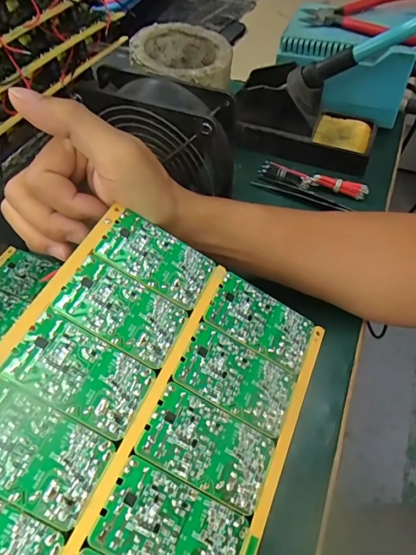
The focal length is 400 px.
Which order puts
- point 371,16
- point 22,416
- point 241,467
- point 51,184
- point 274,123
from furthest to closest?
point 371,16 > point 274,123 > point 51,184 > point 241,467 > point 22,416

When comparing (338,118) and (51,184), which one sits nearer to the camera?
(51,184)

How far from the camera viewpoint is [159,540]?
0.169 metres

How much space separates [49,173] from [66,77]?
15.9cm

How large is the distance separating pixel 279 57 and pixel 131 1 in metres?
0.279

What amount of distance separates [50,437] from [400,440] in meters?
1.063

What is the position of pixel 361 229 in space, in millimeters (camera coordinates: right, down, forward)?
(112, -35, 293)

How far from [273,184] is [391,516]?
351 millimetres

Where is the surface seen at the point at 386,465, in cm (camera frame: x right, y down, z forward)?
(42.3, 44.6, 95.4)

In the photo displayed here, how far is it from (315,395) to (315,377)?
14mm

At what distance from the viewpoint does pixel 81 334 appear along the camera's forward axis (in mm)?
196

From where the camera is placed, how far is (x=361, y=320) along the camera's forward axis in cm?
31.0

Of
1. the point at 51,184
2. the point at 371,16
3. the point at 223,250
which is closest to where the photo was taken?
the point at 51,184

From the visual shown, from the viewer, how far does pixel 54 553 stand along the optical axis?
0.155m

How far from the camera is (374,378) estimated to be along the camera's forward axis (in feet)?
3.594

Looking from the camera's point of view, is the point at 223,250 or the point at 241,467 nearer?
the point at 241,467

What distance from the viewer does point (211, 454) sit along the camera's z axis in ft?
0.628

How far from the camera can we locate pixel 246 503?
18.7 centimetres

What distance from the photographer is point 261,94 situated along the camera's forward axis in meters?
0.401

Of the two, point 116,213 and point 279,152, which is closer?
point 116,213

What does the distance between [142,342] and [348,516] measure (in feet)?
1.070

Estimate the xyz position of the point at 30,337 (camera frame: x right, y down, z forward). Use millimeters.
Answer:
(-83, 28, 188)

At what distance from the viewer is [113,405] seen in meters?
0.187
